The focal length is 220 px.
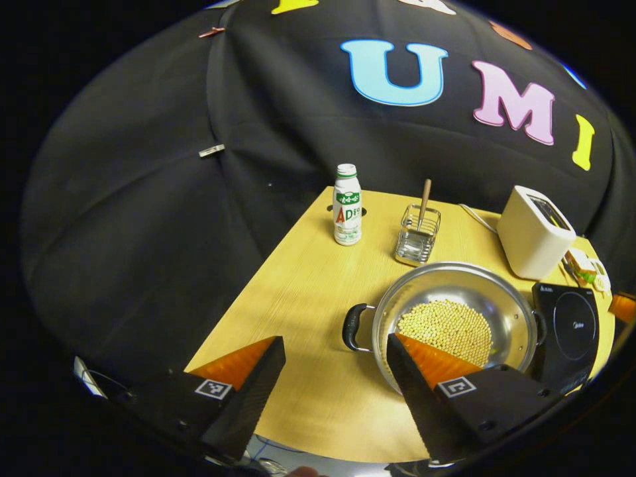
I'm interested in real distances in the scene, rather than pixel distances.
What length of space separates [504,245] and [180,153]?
1014mm

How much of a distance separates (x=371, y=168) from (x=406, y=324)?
599 millimetres

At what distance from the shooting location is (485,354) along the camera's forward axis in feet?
0.703

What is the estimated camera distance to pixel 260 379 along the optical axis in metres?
0.085

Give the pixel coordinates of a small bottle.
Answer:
(348,206)

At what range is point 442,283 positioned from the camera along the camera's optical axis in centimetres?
32.2

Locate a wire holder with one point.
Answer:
(418, 234)

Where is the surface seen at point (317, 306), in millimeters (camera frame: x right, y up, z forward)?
(-2, -134, 358)

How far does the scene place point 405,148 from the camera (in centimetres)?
61.6

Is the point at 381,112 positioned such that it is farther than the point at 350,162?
No

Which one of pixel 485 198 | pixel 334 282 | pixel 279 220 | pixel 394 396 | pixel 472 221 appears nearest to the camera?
pixel 394 396

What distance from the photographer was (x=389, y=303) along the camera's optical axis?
0.282 m

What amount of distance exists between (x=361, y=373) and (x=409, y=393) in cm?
21.7

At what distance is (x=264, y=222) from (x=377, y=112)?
0.652m

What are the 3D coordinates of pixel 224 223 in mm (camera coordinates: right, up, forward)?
(-366, 67, 779)

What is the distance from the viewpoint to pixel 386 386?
8.86 inches

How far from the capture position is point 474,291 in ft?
0.977

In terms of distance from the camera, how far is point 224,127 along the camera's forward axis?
26.25 inches

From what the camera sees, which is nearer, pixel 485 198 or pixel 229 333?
pixel 229 333
